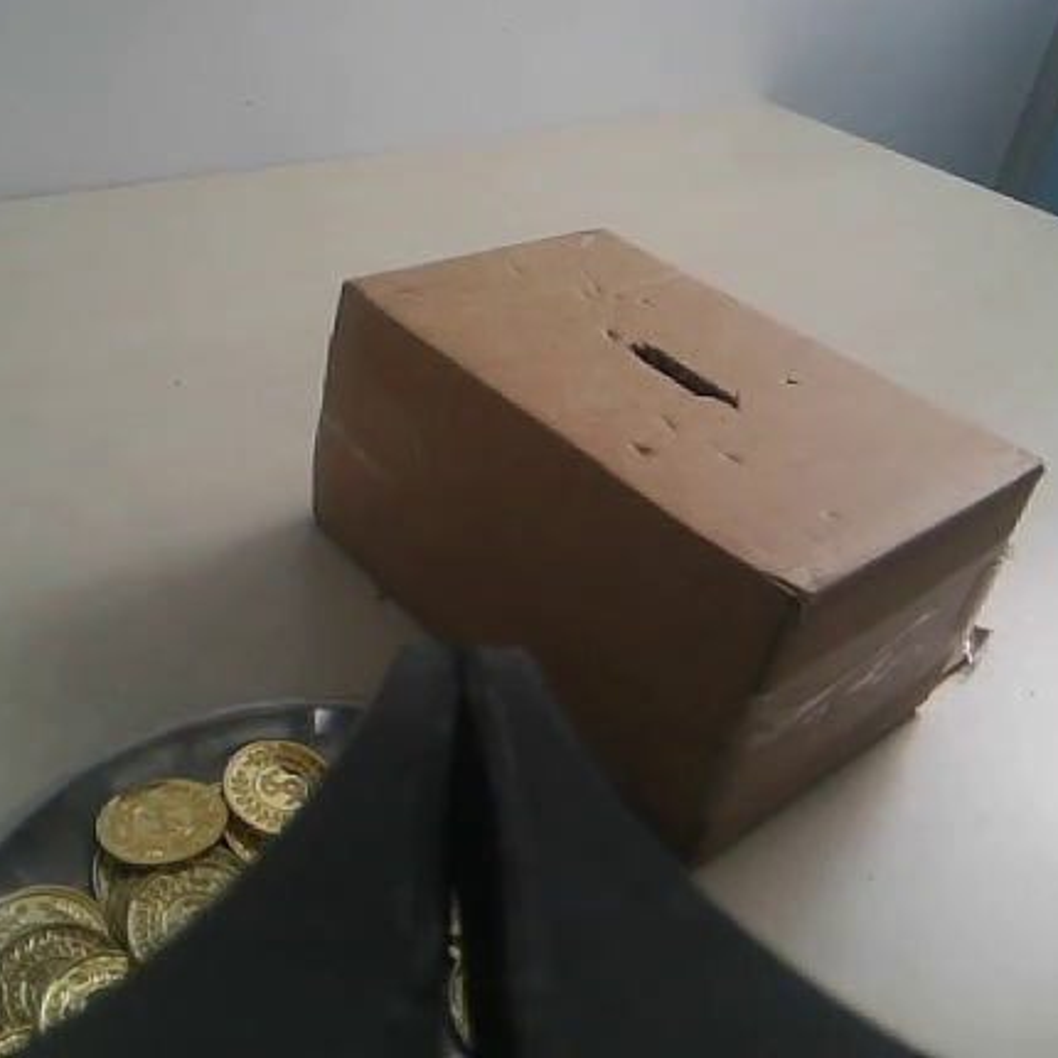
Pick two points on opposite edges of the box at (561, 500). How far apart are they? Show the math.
True size: about 22.9 cm
Opposite edges: (327, 377), (928, 692)
Size in the image = sqrt((928 - 327)^2 + (692 - 377)^2) = 679 px
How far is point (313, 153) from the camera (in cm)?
80.4
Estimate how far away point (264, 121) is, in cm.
76.7
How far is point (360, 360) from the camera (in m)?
0.408
